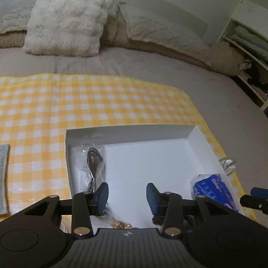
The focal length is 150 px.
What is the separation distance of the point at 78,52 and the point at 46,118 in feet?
1.230

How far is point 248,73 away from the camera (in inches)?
43.35

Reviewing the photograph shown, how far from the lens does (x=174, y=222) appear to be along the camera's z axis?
0.202 feet

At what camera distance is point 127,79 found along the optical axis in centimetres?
51.5

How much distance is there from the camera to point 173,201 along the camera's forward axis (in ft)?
0.272

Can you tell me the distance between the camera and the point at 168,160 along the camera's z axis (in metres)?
0.338

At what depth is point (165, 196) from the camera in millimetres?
95

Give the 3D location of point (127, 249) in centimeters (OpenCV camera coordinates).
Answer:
(-0.2, 4.2, 4.5)

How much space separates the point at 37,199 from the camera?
0.643 ft

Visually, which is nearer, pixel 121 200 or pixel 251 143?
pixel 121 200

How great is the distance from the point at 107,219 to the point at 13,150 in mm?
224

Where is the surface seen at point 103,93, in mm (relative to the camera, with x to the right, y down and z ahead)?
(-87, -117, 426)

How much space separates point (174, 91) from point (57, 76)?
42.5cm

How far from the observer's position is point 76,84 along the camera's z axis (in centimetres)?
42.0

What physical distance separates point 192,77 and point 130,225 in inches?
32.02

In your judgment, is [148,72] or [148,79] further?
[148,72]

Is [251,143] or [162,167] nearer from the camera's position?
[162,167]
